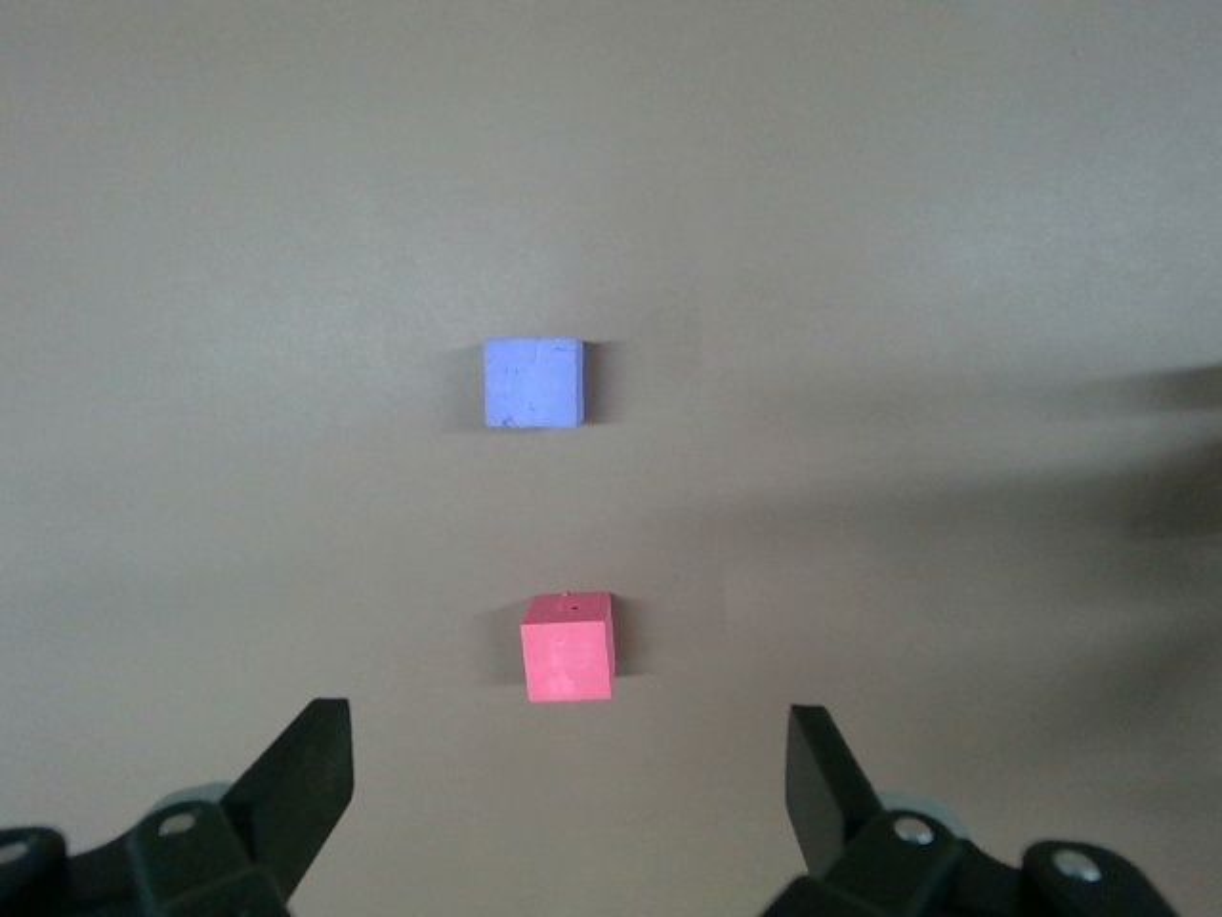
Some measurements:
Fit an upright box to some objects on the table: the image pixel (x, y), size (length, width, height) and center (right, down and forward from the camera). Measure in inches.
pink cube: [568, 637], [2.5, 2.5, 2.3], [-1.1, 5.3, 21.6] in

